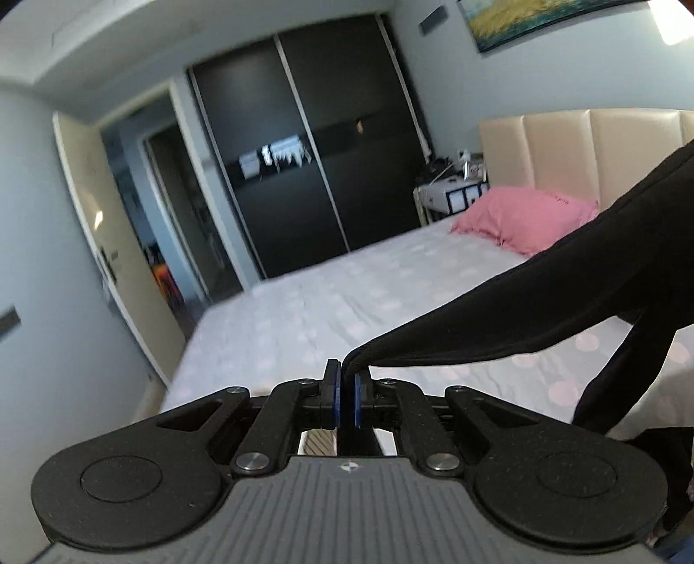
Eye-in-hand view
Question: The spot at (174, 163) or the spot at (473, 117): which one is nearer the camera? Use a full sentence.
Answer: In the comparison between the spot at (174, 163) and the spot at (473, 117), the closer to the camera is the spot at (473, 117).

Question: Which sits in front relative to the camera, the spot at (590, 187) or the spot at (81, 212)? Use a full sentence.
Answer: From the camera's viewpoint, the closer of the spot at (590, 187) and the spot at (81, 212) is the spot at (590, 187).

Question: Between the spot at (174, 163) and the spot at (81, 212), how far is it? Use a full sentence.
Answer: The spot at (81, 212) and the spot at (174, 163) are 2.05 meters apart.

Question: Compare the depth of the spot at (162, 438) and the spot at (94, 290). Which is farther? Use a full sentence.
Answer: In terms of distance to the camera, between the spot at (162, 438) and the spot at (94, 290) the larger belongs to the spot at (94, 290).

